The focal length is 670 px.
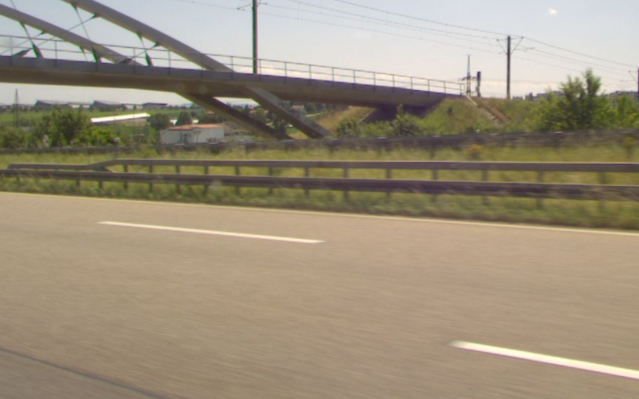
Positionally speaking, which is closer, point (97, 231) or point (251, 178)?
point (97, 231)

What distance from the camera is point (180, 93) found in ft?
188

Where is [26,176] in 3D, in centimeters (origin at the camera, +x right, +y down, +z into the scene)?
(-1070, -89, 2691)

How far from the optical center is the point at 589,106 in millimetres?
34139

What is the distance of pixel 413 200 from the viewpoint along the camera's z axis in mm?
15836

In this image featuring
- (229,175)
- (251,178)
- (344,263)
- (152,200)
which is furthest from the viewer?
(229,175)

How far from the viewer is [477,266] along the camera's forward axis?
28.2ft

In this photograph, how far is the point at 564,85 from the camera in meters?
35.2

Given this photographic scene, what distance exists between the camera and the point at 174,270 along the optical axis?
29.2ft

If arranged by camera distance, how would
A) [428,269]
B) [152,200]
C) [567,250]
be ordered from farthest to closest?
[152,200] > [567,250] > [428,269]

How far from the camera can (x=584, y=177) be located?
51.5ft

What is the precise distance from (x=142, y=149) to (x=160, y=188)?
6.36 meters

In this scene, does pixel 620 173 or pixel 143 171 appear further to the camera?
pixel 143 171

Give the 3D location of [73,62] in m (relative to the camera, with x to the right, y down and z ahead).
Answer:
(-14.16, -7.79, 41.36)

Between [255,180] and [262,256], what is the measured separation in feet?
30.6

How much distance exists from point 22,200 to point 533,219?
49.9 feet

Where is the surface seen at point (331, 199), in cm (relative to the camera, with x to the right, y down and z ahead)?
(34, -1, 1715)

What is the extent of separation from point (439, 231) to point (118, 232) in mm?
5844

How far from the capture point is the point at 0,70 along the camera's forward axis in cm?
4124

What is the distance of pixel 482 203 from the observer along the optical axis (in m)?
14.3

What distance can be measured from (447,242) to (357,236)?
1.75 metres

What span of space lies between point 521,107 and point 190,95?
3211 centimetres

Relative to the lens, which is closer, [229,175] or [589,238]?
[589,238]
